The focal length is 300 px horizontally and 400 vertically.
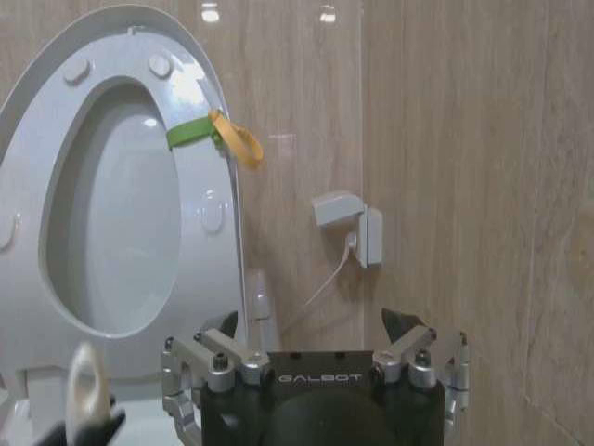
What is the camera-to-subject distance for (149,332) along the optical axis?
43.2 cm

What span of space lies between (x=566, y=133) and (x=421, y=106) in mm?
272

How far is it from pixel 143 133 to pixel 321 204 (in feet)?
1.24

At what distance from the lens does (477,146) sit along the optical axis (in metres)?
0.39

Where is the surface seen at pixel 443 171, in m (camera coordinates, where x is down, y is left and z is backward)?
(-0.068, -0.218, -0.464)

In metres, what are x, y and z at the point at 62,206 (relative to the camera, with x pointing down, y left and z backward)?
(-0.028, 0.386, -0.479)

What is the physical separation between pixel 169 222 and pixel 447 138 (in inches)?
17.71

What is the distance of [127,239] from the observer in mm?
499

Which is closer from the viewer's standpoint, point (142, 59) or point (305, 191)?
point (142, 59)

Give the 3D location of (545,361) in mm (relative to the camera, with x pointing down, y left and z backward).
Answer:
(98, -240, -297)

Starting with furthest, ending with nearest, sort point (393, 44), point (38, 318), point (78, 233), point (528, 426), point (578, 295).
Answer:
point (393, 44)
point (78, 233)
point (38, 318)
point (528, 426)
point (578, 295)

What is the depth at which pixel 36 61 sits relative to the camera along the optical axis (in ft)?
1.63

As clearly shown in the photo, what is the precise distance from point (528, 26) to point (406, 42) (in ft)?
0.95

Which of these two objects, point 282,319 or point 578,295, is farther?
point 282,319

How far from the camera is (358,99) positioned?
83.2 cm

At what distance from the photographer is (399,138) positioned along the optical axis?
61.3 centimetres

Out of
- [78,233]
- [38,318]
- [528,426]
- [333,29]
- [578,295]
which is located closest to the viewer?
[578,295]

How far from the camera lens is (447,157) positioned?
45.0 centimetres

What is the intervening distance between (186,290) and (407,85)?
1.569ft

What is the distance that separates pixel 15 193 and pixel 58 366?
0.20 meters

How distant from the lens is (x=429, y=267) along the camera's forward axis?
0.51 m

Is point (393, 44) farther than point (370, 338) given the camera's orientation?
No

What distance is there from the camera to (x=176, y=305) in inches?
17.06
